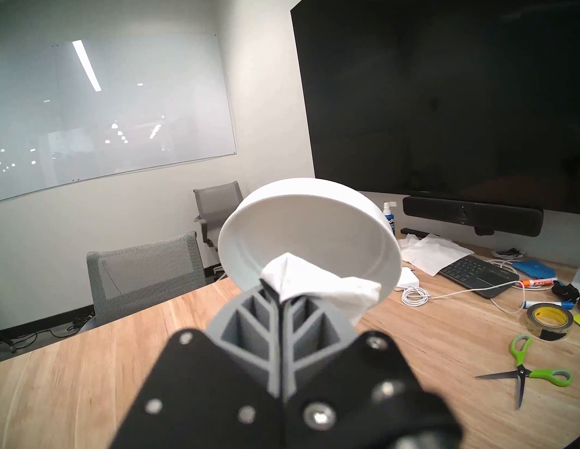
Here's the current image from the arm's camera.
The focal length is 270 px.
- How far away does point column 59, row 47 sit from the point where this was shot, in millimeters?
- 1733 millimeters
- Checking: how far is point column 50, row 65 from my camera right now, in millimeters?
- 1730 millimeters
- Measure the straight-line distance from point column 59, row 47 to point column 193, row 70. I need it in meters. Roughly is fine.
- 1.22 meters
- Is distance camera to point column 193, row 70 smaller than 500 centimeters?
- yes
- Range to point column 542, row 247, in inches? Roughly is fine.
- 29 inches
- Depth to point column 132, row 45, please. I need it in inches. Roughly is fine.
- 81 inches
